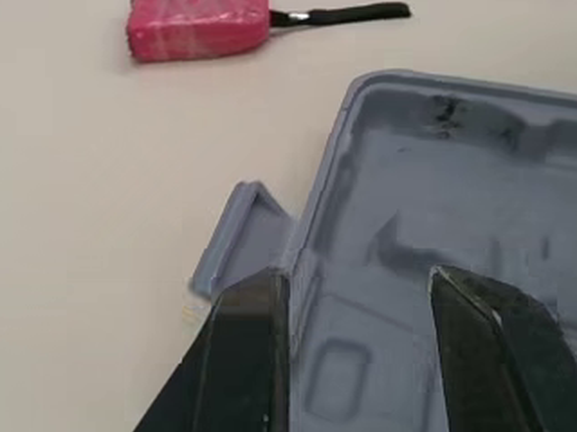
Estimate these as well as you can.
1. the depth at the tape measure located at <193, 9>?
A. 0.60 m
B. 2.66 m
C. 1.27 m
D. 0.29 m
D. 0.29 m
2. Please give distance of the tape measure located at <193, 9> from pixel <321, 335>.
A. 0.39 m
B. 0.25 m
C. 0.61 m
D. 0.16 m
D. 0.16 m
3. Depth reading at pixel <222, 400>?
A. 0.07 m
B. 0.13 m
C. 0.24 m
A. 0.07 m
4. Out of pixel <244, 218> and pixel <339, 224>, which is closer in?
A. pixel <244, 218>
B. pixel <339, 224>
A. pixel <244, 218>
